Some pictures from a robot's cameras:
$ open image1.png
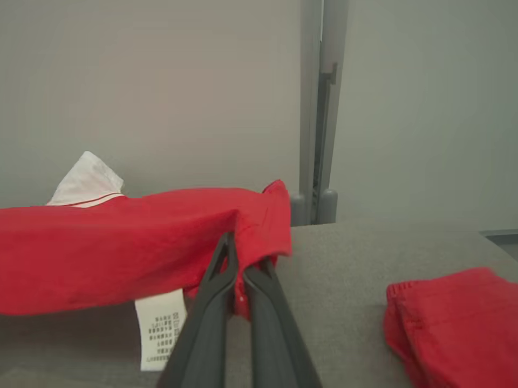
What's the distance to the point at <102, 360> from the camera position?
20.7 cm.
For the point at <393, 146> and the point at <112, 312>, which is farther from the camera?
The point at <393, 146>.
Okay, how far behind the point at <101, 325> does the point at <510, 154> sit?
31.9 cm.
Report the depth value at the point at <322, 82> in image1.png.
48.8 cm.
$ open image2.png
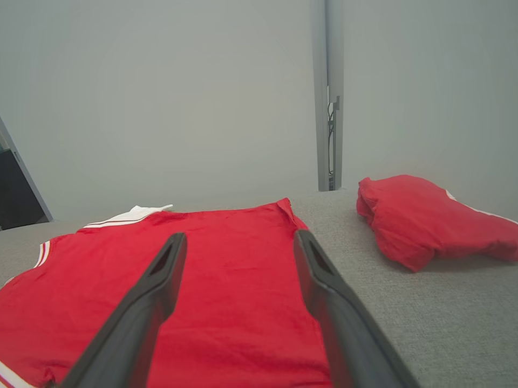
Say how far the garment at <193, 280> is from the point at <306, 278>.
24.0 cm.
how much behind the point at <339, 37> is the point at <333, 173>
14.0 cm.
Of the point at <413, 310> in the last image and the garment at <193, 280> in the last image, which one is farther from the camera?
The garment at <193, 280> in the last image.
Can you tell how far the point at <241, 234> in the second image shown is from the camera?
38.1 cm.
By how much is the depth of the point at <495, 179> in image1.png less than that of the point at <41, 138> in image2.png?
20.7 cm.
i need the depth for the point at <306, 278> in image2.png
8.9 cm.
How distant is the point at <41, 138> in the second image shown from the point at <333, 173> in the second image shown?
91.3 cm.
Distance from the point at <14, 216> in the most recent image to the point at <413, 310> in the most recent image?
193.7 cm.
